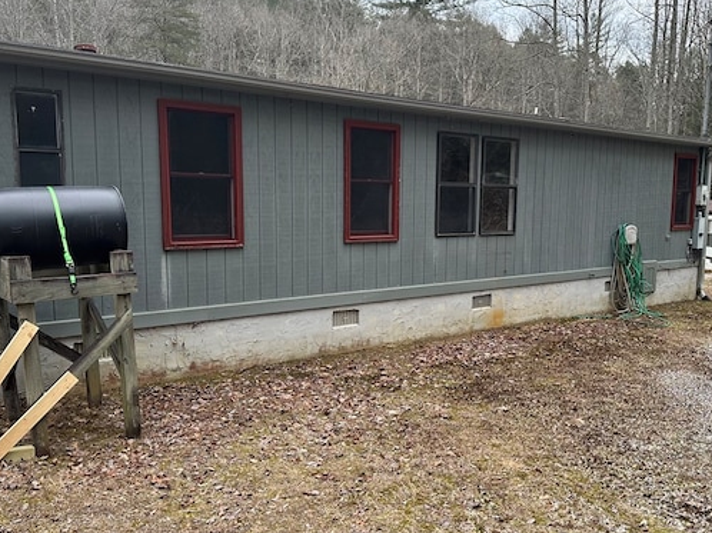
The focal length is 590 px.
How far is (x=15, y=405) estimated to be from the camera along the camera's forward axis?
379 centimetres

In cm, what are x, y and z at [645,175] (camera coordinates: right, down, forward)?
(431, -136, 889)

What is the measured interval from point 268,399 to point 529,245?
434 cm

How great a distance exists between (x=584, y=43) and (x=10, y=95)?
21230 mm

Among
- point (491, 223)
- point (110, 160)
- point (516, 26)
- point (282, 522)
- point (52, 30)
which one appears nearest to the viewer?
point (282, 522)

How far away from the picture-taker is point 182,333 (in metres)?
5.11

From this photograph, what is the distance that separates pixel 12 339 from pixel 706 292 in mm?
11605

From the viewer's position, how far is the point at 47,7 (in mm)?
17493

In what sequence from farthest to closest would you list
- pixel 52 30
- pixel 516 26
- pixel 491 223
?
pixel 516 26
pixel 52 30
pixel 491 223

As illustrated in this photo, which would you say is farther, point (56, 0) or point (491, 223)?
point (56, 0)

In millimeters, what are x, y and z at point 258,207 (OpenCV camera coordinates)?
(-898, -537, 5451)

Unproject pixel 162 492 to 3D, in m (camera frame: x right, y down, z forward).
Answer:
(-1.03, 1.20, 3.14)

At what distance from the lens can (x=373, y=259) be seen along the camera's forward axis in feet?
20.6

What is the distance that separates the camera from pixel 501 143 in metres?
7.25

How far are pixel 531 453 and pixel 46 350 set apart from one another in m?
3.63

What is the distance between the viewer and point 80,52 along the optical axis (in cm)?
444

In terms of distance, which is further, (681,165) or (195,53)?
(195,53)

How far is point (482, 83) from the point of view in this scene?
23.7 meters

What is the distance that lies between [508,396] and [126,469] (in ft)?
9.95

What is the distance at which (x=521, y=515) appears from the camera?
2996mm

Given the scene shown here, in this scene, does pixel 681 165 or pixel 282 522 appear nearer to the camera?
pixel 282 522

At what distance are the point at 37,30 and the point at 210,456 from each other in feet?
58.1

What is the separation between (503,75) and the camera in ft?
77.5
